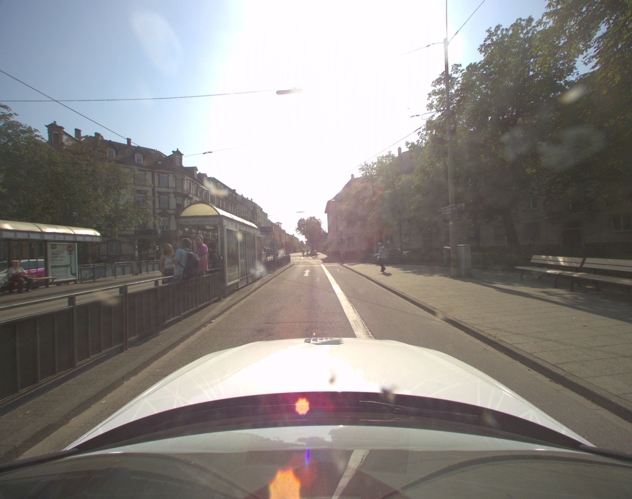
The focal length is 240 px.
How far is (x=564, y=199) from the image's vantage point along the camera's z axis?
1157 cm

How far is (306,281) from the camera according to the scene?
11657mm

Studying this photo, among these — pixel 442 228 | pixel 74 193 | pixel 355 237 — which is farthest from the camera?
pixel 355 237

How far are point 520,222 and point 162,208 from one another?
49498mm

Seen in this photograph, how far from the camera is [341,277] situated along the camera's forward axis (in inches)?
520

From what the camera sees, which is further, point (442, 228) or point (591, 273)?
point (442, 228)

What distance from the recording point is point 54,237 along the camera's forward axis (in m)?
10.2

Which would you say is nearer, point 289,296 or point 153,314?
point 153,314

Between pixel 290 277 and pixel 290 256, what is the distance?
13.6 m

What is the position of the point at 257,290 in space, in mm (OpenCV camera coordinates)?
(-2489, 1654, 9303)

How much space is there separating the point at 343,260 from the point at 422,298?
1051 inches

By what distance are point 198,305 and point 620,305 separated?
354 inches

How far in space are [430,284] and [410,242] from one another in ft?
101

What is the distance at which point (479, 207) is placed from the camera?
682 inches

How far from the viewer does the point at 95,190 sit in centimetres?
1905

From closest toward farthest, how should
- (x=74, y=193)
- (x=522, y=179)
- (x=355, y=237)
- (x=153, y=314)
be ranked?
(x=153, y=314)
(x=522, y=179)
(x=74, y=193)
(x=355, y=237)

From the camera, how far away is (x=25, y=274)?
387 inches

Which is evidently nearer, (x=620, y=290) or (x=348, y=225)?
(x=620, y=290)

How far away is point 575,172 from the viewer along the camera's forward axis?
1083 centimetres

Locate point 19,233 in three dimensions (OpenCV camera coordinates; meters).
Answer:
(-11.45, -0.54, 8.98)

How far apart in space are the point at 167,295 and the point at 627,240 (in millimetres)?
33368

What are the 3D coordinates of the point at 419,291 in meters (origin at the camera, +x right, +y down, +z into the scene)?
(3.25, 1.42, 7.78)

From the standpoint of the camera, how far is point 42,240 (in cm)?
974
